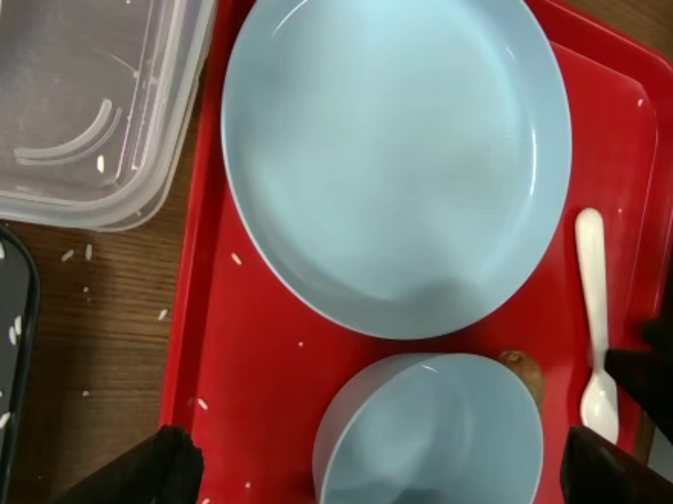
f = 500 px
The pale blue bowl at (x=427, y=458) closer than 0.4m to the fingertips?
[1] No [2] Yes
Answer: 2
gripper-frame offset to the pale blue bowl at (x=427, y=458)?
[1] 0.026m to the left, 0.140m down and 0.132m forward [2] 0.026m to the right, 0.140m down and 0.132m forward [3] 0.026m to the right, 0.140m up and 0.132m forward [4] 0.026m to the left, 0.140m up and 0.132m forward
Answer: 2
